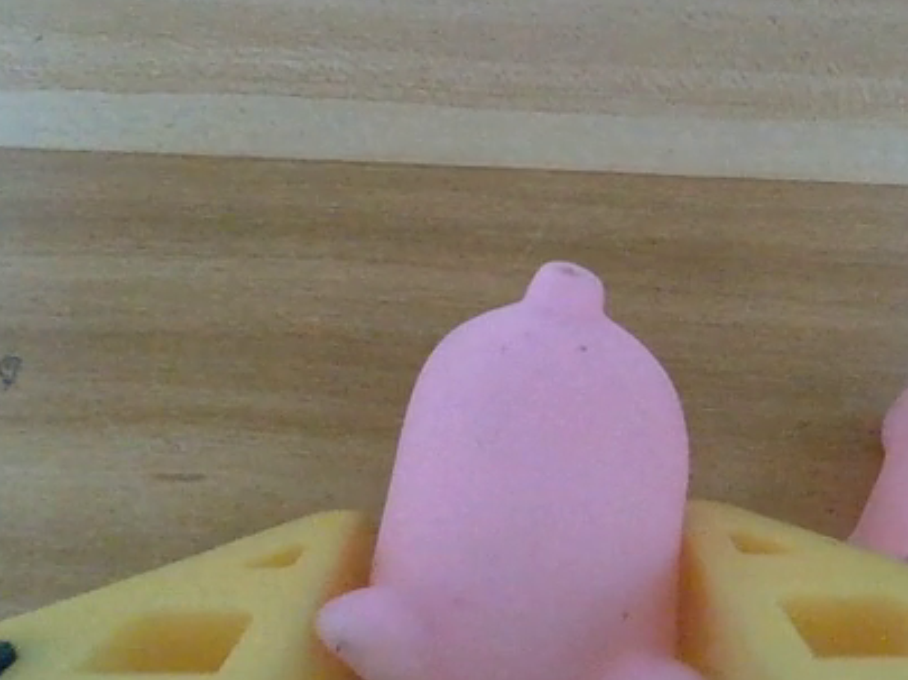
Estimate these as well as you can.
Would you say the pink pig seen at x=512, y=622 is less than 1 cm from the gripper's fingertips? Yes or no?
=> No
